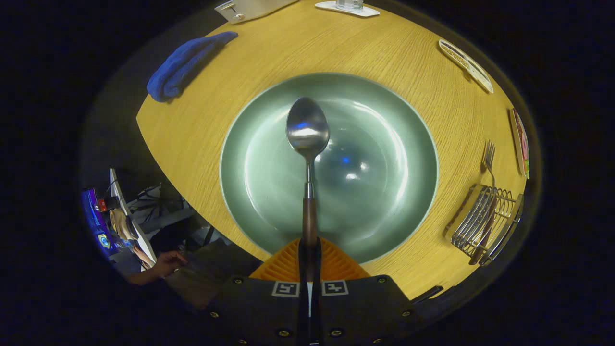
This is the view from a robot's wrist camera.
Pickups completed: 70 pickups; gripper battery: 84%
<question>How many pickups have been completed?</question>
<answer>70 pickups have been completed.</answer>
<question>Estimate the distance between the camera and the spot at (301, 178). I need it in centimetres. Format: JSON</question>
<answer>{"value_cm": 15.1}</answer>
<question>camera to the grey-green plate at (385, 119) distance pls
I need it in centimetres. Format: JSON</question>
<answer>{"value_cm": 13.3}</answer>
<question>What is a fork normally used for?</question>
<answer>A fork is normally used for picking up and eating food.</answer>
<question>Is the spot at (417, 166) or is the spot at (234, 91) the farther one from the camera? Format: JSON</question>
<answer>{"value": "spot at (234, 91)"}</answer>
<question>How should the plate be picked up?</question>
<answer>Grip it firmly by the rim and keep it level so it doesn't slip or knock anything.</answer>
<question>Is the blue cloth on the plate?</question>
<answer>No, the blue cloth is lying on the table away from the plate.</answer>
<question>Now find how far the grey-green plate at (385, 119) is from the spoon at (307, 143). I need it in centimetres. Format: JSON</question>
<answer>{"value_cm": 8.2}</answer>
